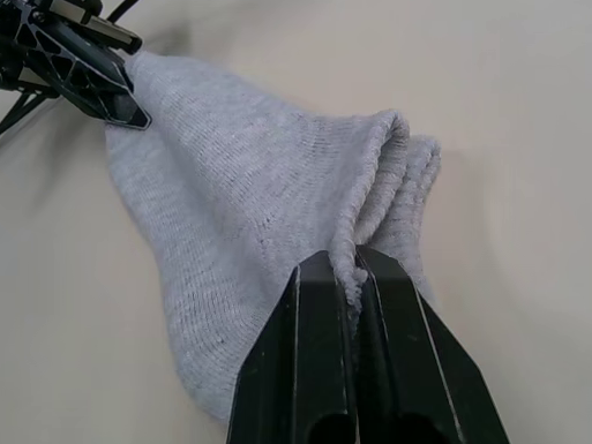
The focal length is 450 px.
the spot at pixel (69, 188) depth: 0.243 m
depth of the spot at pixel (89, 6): 0.220 m
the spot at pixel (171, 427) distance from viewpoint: 0.121 m
